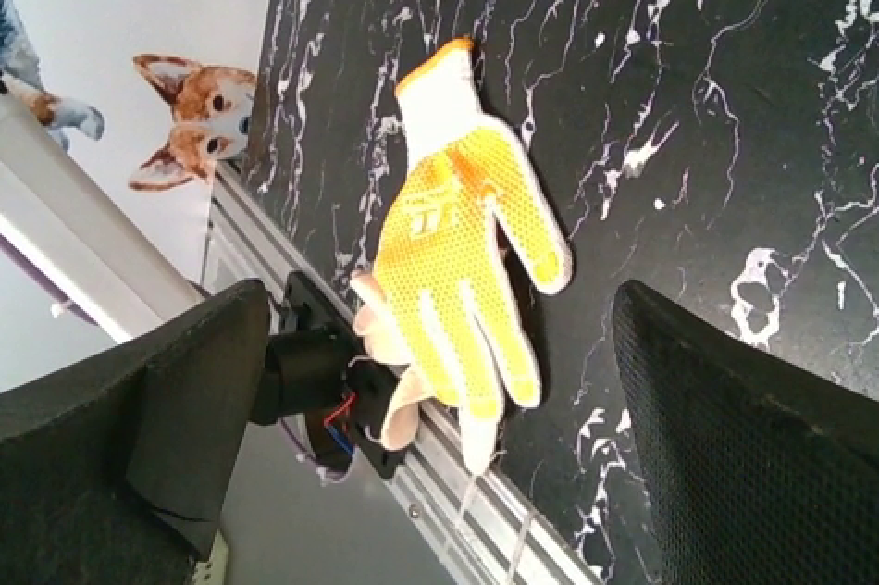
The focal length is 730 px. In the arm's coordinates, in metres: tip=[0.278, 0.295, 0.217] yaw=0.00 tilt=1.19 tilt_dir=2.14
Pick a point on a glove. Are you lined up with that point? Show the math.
Glove: at (437, 317)
Spot straight below the gripper: (871, 265)
Error right in the picture ≈ -0.232 m
Error up in the picture ≈ -0.041 m
Picture right, in the arm's axes = (cos(yaw), sin(yaw)) = (cos(0.00), sin(0.00)) = (1.000, 0.000)
Picture up, in the arm's axes = (-sin(yaw), cos(yaw)) = (0.000, 1.000)
Move = error right * picture right + error up * picture up = -0.232 * (1.000, 0.000) + (-0.041) * (0.000, 1.000) = (-0.232, -0.041) m
Goal = tip + move = (0.278, 0.295) + (-0.232, -0.041) = (0.046, 0.254) m
Distance to move = sqrt((-0.232)^2 + (-0.041)^2) = 0.236 m
Lined up (within 0.02 m)? 0.236 >= 0.02, so no
